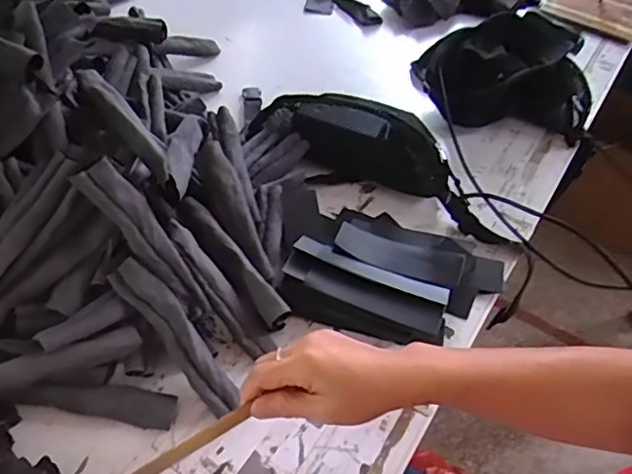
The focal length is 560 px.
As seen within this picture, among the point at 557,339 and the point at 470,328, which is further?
the point at 557,339

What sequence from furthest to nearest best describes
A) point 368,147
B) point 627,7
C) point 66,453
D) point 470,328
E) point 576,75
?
point 627,7, point 576,75, point 368,147, point 470,328, point 66,453

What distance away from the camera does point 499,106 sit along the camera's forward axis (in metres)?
0.92

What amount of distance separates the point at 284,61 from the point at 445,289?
820mm

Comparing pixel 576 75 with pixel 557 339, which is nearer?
pixel 576 75

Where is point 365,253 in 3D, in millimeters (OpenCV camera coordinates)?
(59, 20, 678)

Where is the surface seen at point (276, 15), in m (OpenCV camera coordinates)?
(-0.087, -0.481, 1.212)

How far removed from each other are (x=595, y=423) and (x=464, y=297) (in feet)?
0.81

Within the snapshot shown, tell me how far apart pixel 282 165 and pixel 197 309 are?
25.6 centimetres

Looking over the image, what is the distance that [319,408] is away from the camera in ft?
1.46

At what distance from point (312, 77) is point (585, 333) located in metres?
1.11

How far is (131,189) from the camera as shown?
0.54 meters

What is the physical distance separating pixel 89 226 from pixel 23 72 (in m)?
0.17

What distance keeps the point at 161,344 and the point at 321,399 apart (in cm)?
19.7

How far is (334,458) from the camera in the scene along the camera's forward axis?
548 millimetres

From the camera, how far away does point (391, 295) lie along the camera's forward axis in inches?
24.53

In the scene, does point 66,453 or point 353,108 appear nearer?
point 66,453

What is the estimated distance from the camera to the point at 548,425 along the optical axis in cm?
46.1

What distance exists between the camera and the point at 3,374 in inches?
19.03

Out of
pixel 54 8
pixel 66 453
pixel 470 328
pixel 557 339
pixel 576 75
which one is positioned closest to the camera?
pixel 66 453

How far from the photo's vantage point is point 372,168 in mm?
790

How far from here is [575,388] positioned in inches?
18.02

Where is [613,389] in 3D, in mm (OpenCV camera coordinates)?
(229, 118, 452)
